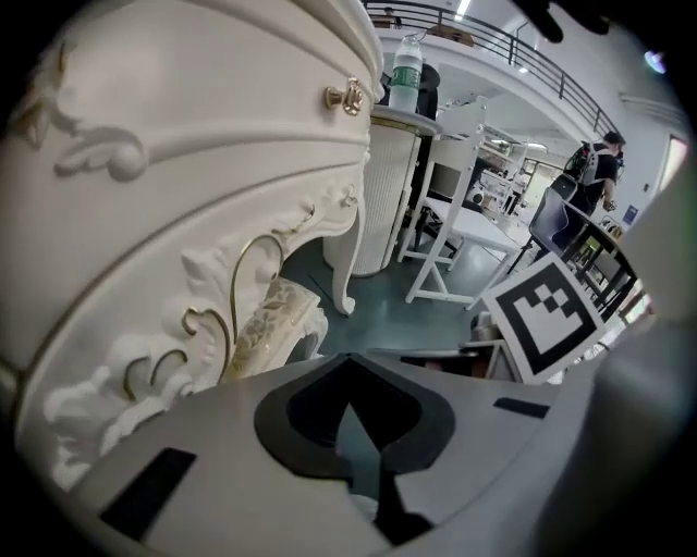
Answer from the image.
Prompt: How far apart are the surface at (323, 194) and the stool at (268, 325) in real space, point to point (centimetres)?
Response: Roughly 18.8 cm.

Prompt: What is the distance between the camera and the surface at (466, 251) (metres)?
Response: Roughly 1.269 m.

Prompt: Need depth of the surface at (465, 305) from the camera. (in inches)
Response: Roughly 33.0 in.

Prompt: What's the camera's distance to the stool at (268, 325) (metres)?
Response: Roughly 0.218 m.

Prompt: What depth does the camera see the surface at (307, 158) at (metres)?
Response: Roughly 0.104 m.

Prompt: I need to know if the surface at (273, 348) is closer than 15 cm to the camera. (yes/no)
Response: No.

